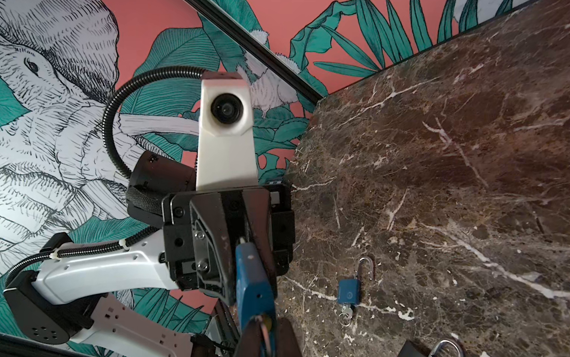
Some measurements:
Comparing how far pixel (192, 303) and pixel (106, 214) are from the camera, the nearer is pixel (106, 214).
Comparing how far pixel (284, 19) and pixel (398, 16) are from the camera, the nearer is pixel (398, 16).
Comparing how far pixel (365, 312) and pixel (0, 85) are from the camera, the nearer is pixel (365, 312).
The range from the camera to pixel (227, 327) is 68.2 cm.
